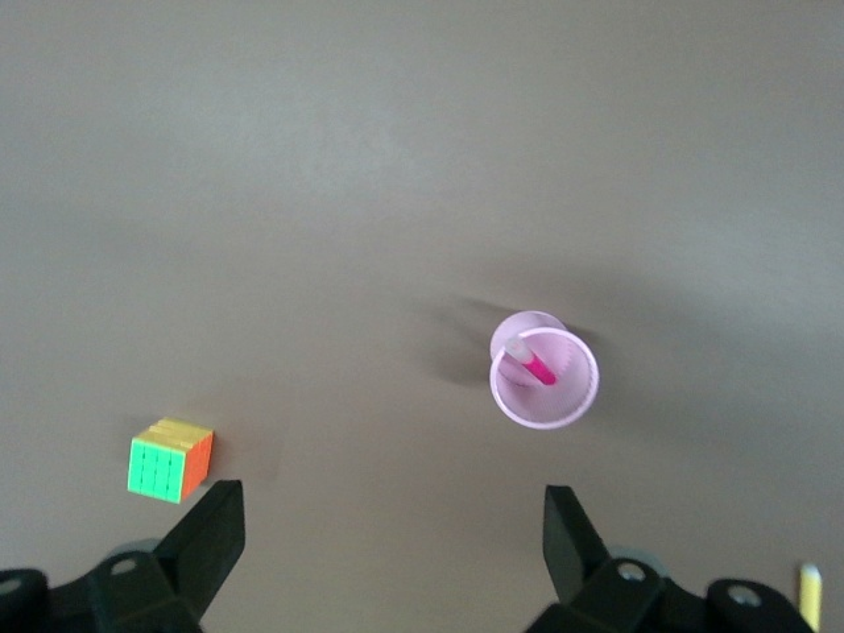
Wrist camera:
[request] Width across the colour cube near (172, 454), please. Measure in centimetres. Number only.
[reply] 8.2
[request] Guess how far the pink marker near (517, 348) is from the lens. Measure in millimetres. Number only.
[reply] 419
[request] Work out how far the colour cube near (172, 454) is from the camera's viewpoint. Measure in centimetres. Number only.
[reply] 52.2
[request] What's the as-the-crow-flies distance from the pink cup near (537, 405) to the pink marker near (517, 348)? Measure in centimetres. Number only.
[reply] 9.2
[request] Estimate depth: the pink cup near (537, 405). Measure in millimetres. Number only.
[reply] 484
